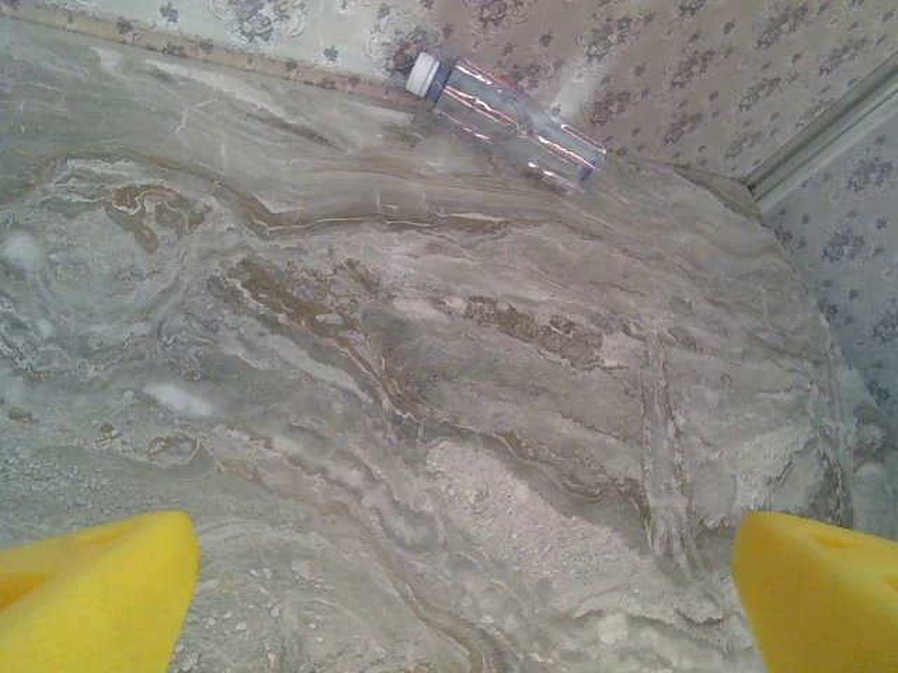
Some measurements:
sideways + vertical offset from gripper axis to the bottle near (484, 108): right: 0.018 m, up: 0.046 m
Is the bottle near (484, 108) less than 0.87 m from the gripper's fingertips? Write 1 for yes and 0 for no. 1
